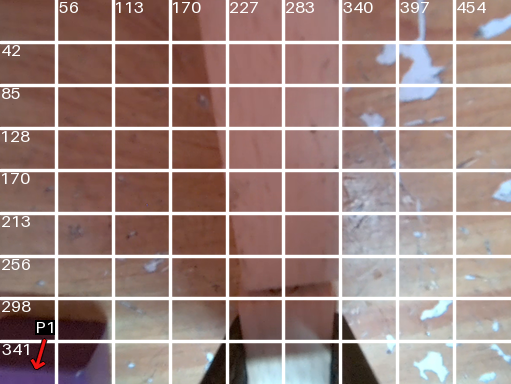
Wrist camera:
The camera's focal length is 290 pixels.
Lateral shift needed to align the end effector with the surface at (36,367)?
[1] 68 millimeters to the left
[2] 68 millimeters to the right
[1] 68 millimeters to the left

